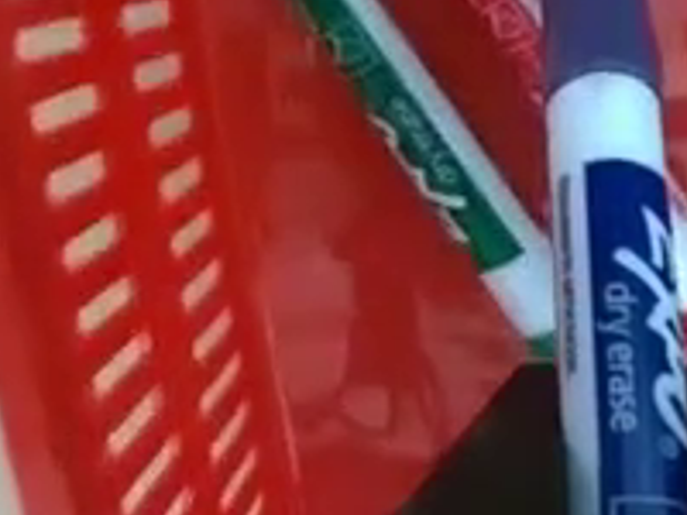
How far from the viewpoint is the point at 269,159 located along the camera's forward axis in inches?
6.13

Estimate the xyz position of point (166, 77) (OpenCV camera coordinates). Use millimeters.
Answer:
(-21, -23, 142)

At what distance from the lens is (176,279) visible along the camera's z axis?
14.0cm

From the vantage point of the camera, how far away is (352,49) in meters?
0.142

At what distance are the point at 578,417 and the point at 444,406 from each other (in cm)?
8.1

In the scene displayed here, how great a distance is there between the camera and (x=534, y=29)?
0.140 metres

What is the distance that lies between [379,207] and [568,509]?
81 mm

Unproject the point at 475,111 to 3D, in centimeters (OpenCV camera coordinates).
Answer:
(1.8, -2.0, 15.0)

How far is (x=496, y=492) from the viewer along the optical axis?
7.7 centimetres

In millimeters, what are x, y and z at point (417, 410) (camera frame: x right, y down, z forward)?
(11, 22, 166)

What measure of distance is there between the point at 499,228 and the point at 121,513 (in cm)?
5.8

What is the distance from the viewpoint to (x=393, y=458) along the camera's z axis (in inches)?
6.60

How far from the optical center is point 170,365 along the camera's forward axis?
137 mm

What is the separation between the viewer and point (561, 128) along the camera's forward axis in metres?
0.099

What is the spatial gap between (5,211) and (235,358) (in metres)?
0.054

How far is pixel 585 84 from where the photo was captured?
0.324ft

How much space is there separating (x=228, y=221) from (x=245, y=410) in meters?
0.026
